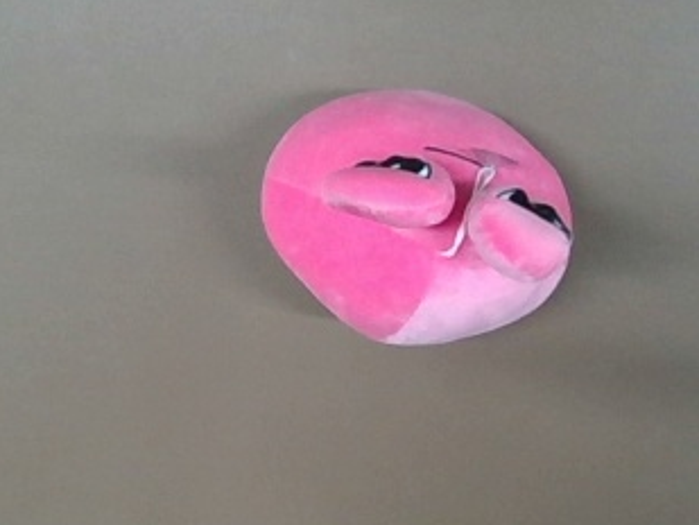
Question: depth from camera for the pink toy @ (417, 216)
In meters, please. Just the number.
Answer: 0.412

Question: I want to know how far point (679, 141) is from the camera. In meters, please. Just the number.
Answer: 0.582

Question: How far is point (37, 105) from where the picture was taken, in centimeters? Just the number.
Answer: 59.9

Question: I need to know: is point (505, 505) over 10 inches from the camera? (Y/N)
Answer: Y.

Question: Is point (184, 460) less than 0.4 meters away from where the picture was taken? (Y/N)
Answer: N.

